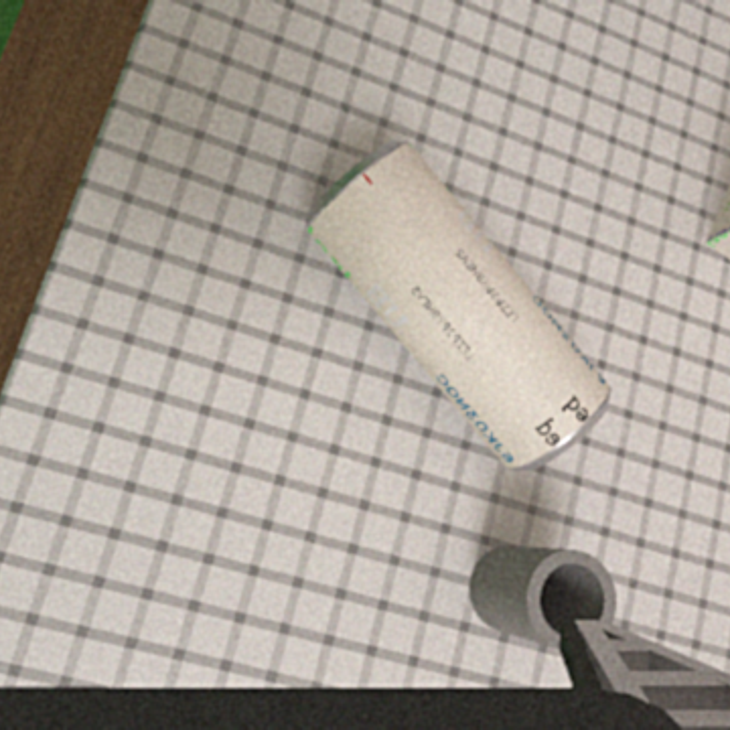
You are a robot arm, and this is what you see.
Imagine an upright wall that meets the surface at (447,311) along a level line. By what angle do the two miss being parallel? Approx. 56°.
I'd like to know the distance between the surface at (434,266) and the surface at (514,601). Approx. 13 centimeters.
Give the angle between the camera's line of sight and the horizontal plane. Approx. 72°.
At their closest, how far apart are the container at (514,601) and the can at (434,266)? Approx. 3 centimeters.
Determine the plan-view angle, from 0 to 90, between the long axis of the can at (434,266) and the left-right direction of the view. Approx. 48°.
